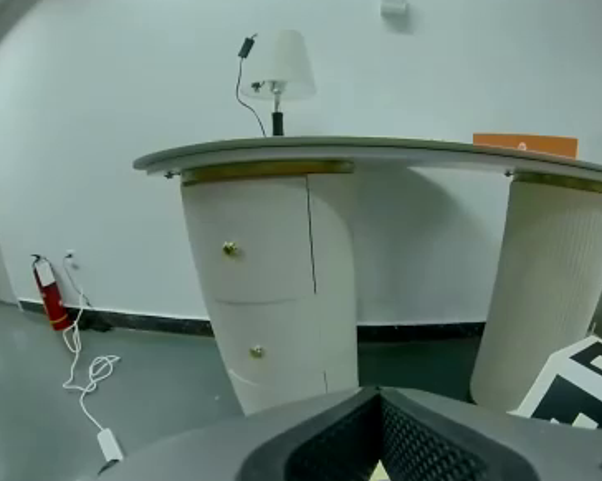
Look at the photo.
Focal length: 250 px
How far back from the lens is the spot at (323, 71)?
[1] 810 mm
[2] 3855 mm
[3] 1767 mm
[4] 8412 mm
[1] 810 mm
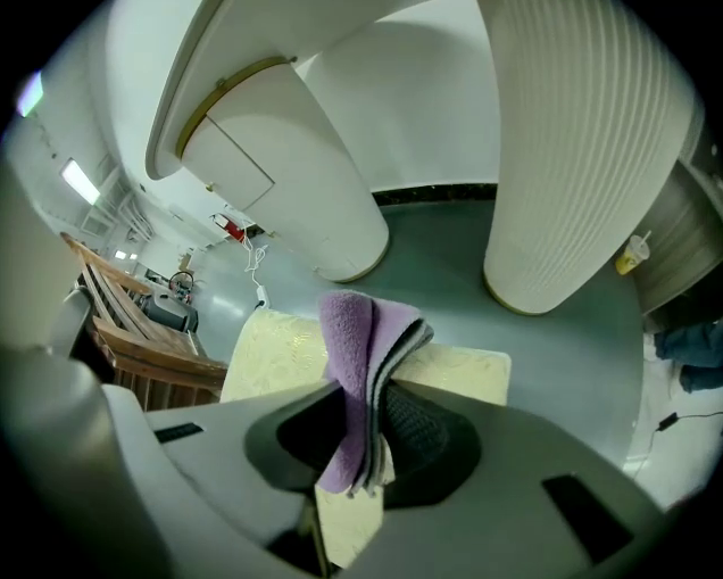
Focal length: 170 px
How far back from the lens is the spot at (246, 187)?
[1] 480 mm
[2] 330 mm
[2] 330 mm
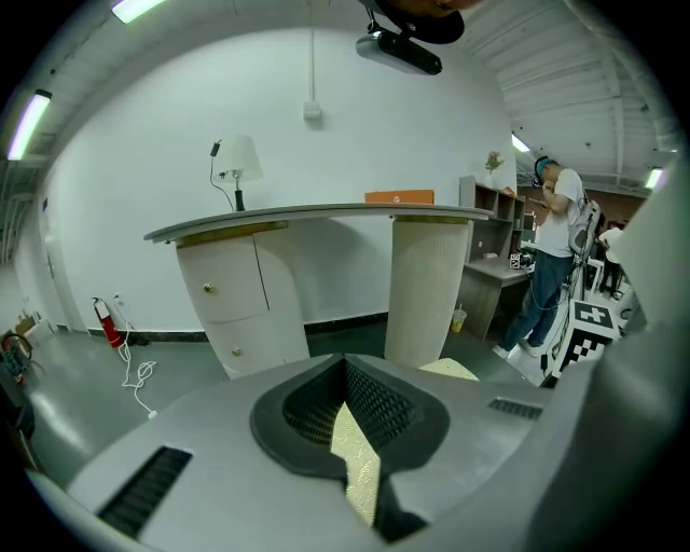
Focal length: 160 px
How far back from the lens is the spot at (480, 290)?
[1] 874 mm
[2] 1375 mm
[1] 874 mm
